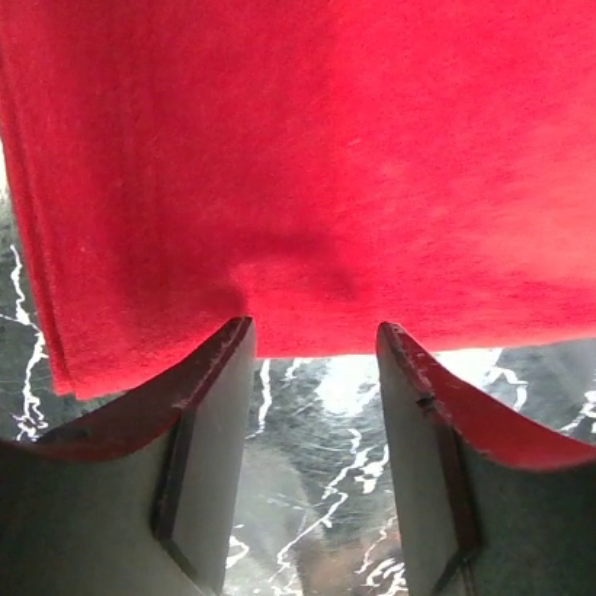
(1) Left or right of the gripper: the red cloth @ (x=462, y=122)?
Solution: right
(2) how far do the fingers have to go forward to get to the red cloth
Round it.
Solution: 3 centimeters
